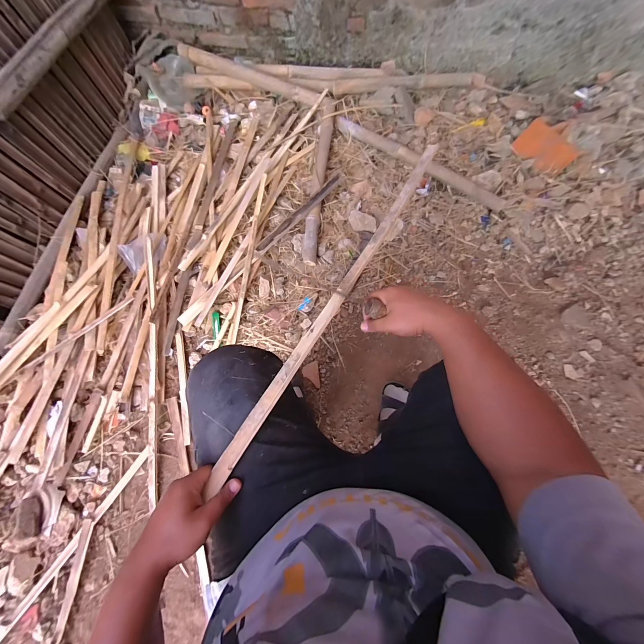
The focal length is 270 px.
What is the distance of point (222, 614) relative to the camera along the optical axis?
31.1 cm

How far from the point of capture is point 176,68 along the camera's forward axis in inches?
43.78

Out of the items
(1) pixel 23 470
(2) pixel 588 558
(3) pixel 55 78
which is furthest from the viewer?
(3) pixel 55 78

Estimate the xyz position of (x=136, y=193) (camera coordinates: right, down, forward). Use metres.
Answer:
(-0.695, -0.479, 1.011)

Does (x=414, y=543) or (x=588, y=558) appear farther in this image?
(x=414, y=543)

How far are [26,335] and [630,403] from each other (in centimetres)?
175.1

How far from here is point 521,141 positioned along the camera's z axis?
1.047 m

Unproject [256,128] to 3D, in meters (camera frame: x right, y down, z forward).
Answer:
(-0.259, -0.769, 1.074)

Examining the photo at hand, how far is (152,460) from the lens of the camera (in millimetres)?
770

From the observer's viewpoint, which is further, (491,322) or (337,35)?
(337,35)

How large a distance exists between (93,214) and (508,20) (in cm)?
166.7

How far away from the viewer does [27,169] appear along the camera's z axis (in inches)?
33.62

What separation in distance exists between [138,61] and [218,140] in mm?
489

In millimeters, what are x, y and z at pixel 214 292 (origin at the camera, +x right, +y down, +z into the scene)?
(-341, -94, 858)

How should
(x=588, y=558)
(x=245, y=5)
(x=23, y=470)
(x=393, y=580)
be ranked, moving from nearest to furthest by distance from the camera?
1. (x=588, y=558)
2. (x=393, y=580)
3. (x=23, y=470)
4. (x=245, y=5)

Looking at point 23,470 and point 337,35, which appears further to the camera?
point 337,35

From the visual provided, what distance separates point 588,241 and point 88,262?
1.705 meters

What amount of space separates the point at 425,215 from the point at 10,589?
5.116ft

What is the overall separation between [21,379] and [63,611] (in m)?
0.606

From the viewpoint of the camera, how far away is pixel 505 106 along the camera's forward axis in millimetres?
1117

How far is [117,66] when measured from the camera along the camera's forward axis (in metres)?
1.095

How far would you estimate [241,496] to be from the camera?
1.250 ft

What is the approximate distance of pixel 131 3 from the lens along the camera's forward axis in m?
1.096
